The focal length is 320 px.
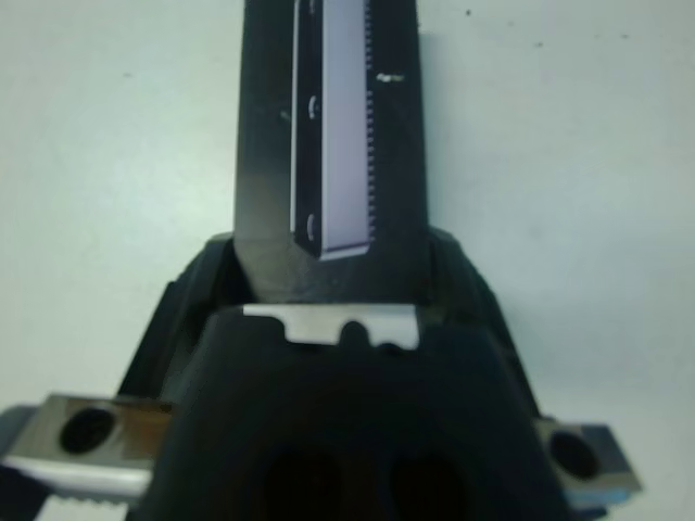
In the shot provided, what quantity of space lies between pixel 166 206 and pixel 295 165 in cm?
7.3

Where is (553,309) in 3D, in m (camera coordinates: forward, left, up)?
(0.128, -0.090, -0.019)

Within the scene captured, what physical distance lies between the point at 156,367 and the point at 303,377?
0.03 m

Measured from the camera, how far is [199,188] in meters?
0.14

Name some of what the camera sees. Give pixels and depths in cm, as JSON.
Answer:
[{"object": "striped lid", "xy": [336, 131], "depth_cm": 10.1}]

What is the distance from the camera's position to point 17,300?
0.476 ft

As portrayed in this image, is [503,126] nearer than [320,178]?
No

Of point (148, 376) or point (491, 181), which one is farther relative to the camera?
point (491, 181)

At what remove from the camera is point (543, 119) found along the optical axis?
5.10 inches

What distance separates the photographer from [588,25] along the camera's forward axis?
5.06 inches

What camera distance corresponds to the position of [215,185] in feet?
0.46

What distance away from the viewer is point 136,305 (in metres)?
0.14

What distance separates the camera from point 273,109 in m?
0.10

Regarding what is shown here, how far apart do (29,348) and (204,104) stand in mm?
137

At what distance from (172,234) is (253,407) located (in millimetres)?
116

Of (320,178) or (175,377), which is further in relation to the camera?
(320,178)

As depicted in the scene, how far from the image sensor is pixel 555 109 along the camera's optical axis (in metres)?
0.13

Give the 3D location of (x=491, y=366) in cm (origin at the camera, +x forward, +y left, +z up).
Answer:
(5.3, -2.7, -1.7)
